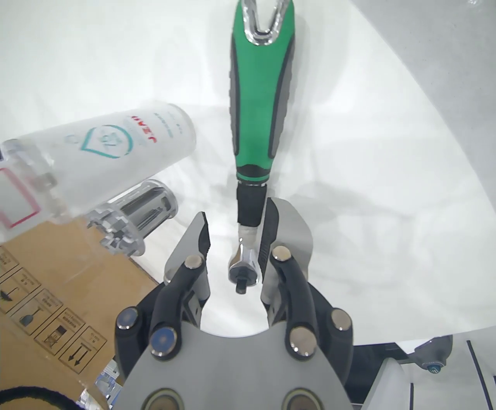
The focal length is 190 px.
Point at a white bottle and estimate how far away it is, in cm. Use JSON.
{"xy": [57, 172], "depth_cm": 6.7}
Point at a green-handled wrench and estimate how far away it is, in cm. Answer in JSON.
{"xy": [267, 81], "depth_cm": 7.9}
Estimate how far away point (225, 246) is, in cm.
19.2
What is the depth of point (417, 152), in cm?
9.0
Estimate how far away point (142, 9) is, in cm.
10.1
